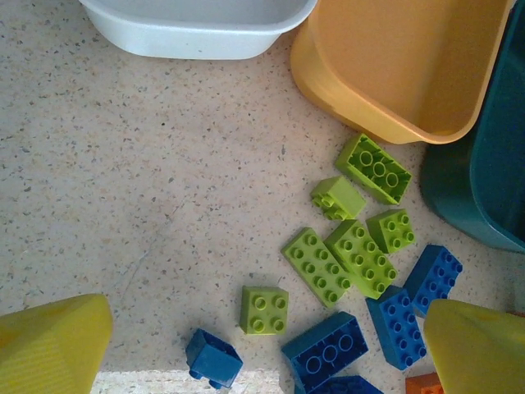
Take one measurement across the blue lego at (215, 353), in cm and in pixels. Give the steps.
True size ≈ 2.8 cm
Opposite edges: (203, 376), (222, 340)
Size in pixels = sqrt((222 - 203)^2 + (376 - 340)^2) = 41 px
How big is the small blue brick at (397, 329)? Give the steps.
True size ≈ 6.6 cm
Opposite edges: (384, 291), (410, 365)
Size in pixels = sqrt((410 - 384)^2 + (365 - 291)^2) = 78 px
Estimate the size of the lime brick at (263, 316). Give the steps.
True size ≈ 3.3 cm
Opposite edges: (263, 334), (264, 288)
Size in pixels = sqrt((264 - 263)^2 + (334 - 288)^2) = 46 px
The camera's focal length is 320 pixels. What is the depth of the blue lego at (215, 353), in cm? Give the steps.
Distance from the camera = focal length * true size / size in pixels = 320 * 2.8 / 41 = 21.9 cm
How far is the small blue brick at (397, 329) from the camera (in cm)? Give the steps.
Distance from the camera = focal length * true size / size in pixels = 320 * 6.6 / 78 = 27.1 cm
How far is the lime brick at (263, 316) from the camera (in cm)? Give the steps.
Distance from the camera = focal length * true size / size in pixels = 320 * 3.3 / 46 = 23.0 cm
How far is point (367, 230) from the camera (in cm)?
29.2
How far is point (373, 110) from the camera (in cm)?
22.7
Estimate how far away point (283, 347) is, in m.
0.257
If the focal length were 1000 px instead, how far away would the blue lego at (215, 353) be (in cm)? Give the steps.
Distance from the camera = focal length * true size / size in pixels = 1000 * 2.8 / 41 = 68.3 cm
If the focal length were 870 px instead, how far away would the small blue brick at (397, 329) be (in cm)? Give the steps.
Distance from the camera = focal length * true size / size in pixels = 870 * 6.6 / 78 = 73.6 cm
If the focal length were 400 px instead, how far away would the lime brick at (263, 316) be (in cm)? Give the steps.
Distance from the camera = focal length * true size / size in pixels = 400 * 3.3 / 46 = 28.7 cm
